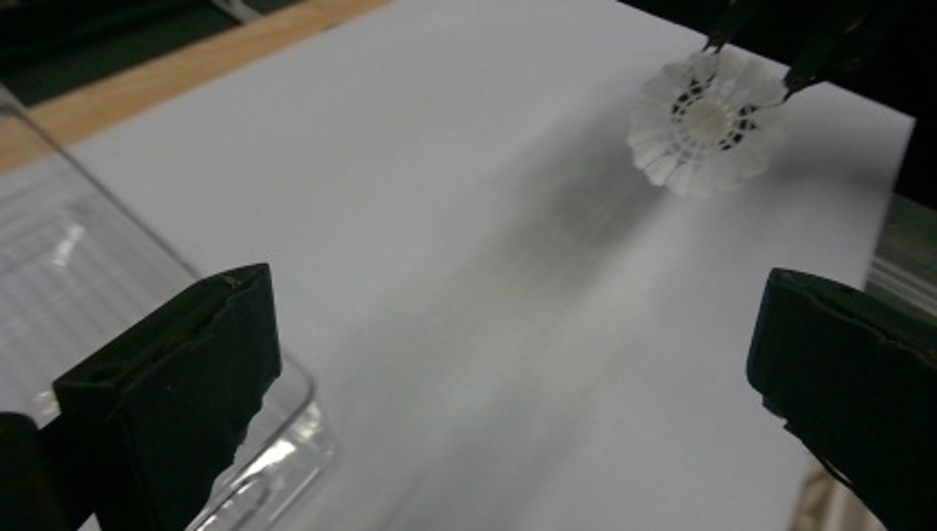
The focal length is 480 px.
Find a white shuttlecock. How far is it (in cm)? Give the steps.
Location: (708, 127)
Opposite edges: (703, 196), (709, 54)
Apparent size = sqrt((709 - 703)^2 + (196 - 54)^2) = 142 px
True size ≈ 6.3 cm
Depth = focal length * true size / apparent size = 480 * 6.3 / 142 = 21.3 cm
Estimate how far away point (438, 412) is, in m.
0.25
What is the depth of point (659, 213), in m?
0.35
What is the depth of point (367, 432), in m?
0.24
